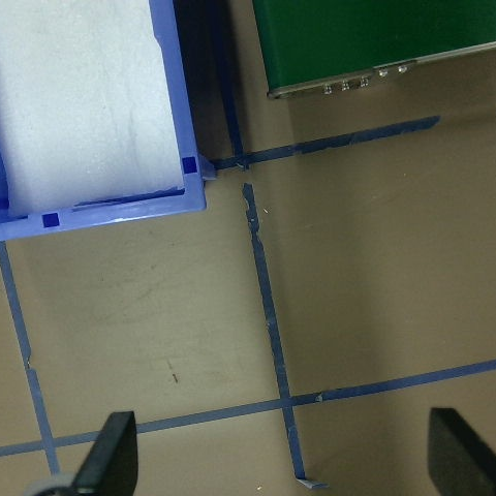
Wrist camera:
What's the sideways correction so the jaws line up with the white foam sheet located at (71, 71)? Left: 6.2 in.
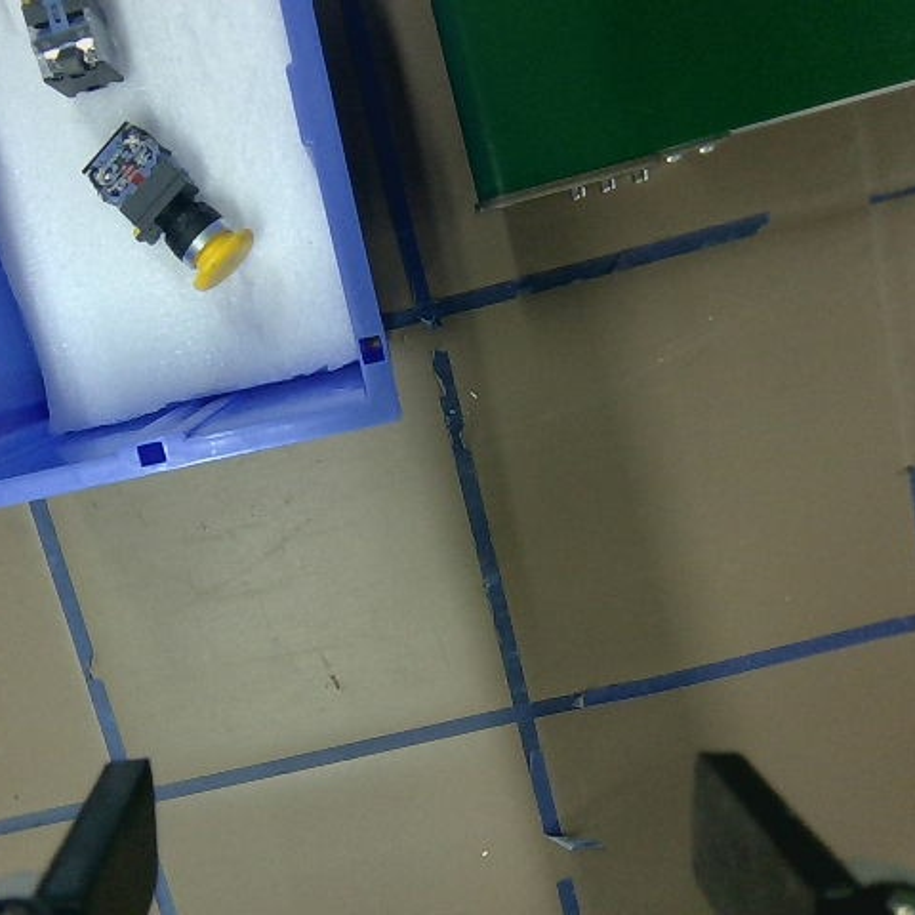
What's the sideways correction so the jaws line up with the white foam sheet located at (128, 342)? Left: 5.0 in.
